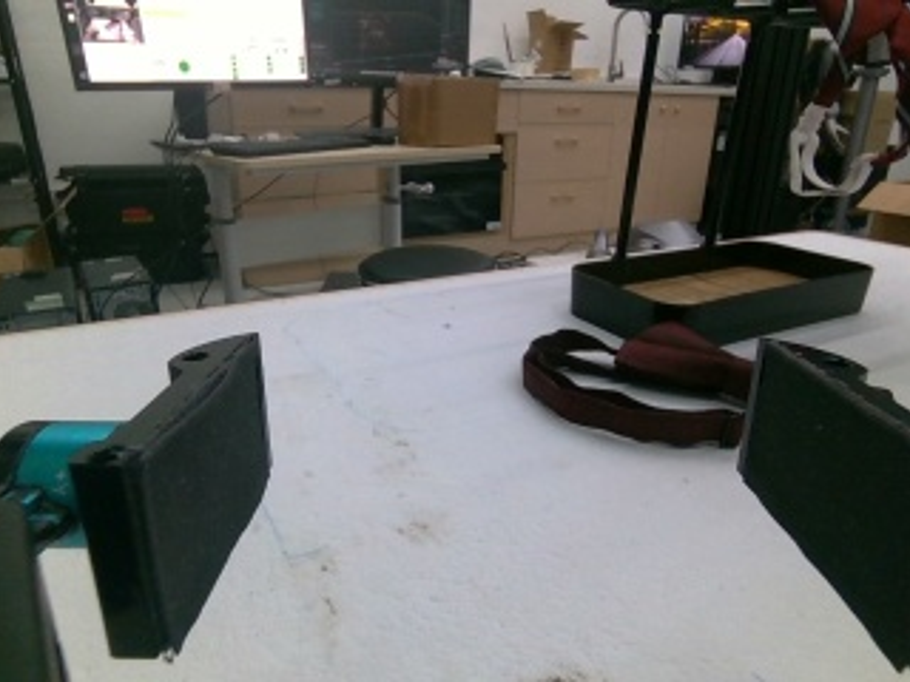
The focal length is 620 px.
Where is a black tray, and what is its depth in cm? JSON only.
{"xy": [823, 294], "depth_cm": 39.4}
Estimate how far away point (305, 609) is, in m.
0.175
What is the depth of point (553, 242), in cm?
317.2
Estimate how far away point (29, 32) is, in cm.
241.7
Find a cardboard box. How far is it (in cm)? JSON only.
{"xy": [445, 106], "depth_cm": 161.1}
